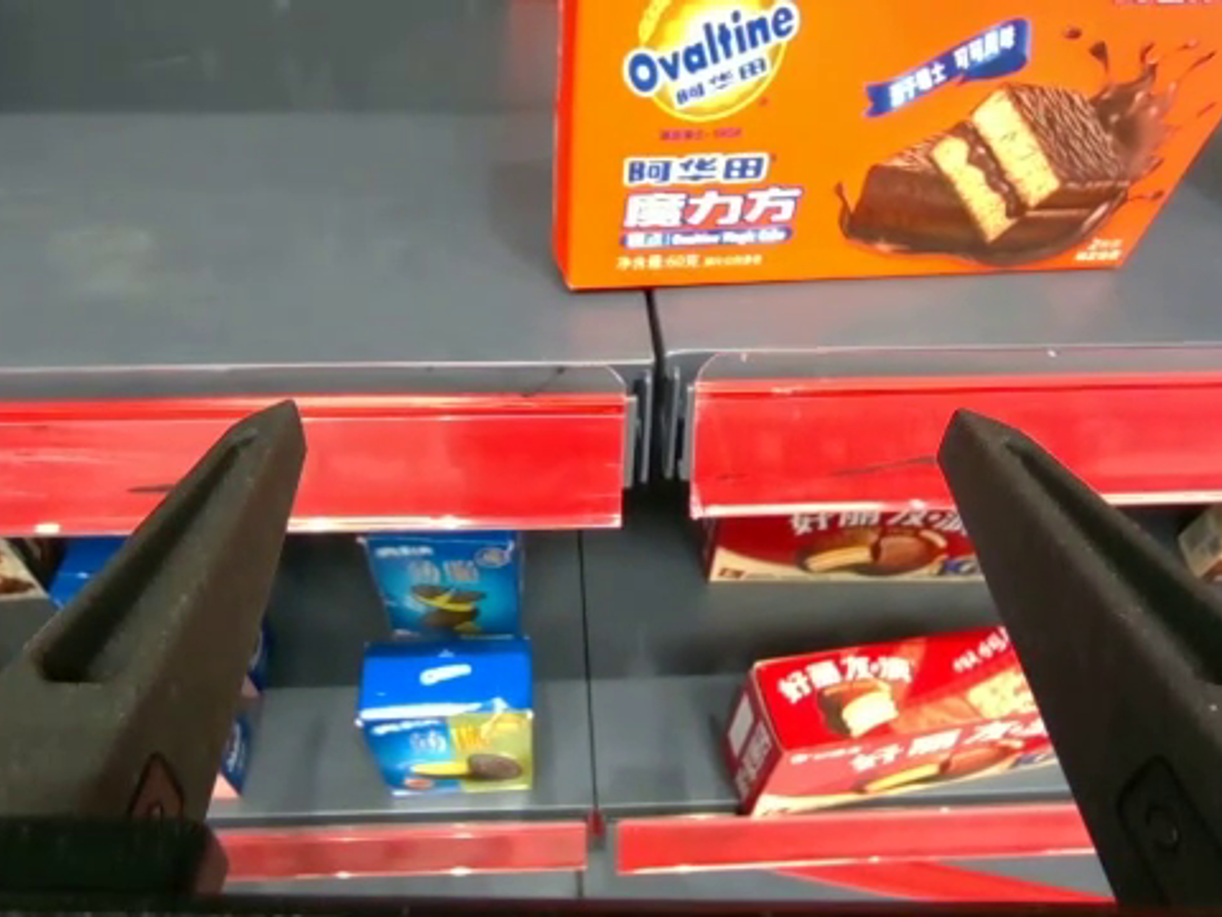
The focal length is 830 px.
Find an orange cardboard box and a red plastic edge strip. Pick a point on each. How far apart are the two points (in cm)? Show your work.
Orange cardboard box: pixel (879, 128), depth ≈ 21.2 cm
Red plastic edge strip: pixel (446, 459), depth ≈ 23.5 cm
Difference in the image plane ≈ 14.2 cm
Depth difference = 23.5 − 21.2 = 2.3 cm
Distance = √(difference in the image plane² + depth difference²) = √(14.2² + 2.3²) = 14.4 cm
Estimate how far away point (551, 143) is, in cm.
30.0
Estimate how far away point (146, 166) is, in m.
0.29
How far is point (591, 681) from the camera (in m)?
0.59
